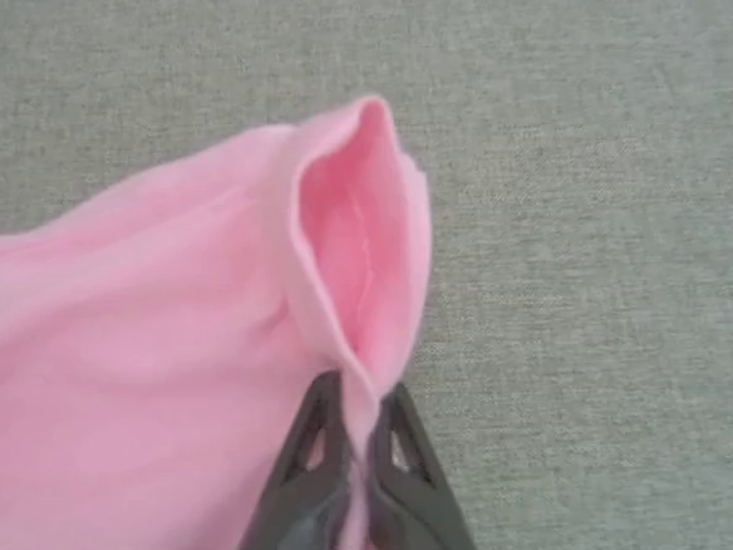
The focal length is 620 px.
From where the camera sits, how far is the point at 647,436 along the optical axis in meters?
0.134

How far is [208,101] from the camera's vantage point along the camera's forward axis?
0.168 meters

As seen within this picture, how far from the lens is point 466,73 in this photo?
0.174 meters

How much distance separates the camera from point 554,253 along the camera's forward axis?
0.496 ft

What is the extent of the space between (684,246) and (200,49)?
137 mm

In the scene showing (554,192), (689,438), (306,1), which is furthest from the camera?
(306,1)

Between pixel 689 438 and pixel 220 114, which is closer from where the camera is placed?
pixel 689 438

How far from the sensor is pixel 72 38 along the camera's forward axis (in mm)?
178

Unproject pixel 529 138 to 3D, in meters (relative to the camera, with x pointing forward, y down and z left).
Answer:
(0.165, -0.035, -0.042)

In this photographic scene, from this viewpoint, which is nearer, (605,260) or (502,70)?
(605,260)

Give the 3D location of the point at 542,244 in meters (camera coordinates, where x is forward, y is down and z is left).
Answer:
(0.152, -0.007, -0.042)

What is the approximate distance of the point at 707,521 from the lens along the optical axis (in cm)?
12.8

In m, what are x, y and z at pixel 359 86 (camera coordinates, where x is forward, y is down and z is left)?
(0.171, -0.050, 0.002)

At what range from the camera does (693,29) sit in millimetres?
185

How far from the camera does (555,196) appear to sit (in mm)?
158

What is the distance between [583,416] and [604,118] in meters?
0.080

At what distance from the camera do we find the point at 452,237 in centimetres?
15.2

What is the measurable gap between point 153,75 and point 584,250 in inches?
4.81

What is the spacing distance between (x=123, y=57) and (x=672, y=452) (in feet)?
0.562

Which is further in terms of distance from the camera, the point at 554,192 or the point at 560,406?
the point at 554,192

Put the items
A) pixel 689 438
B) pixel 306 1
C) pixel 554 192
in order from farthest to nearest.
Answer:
pixel 306 1 → pixel 554 192 → pixel 689 438

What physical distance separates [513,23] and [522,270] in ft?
0.255
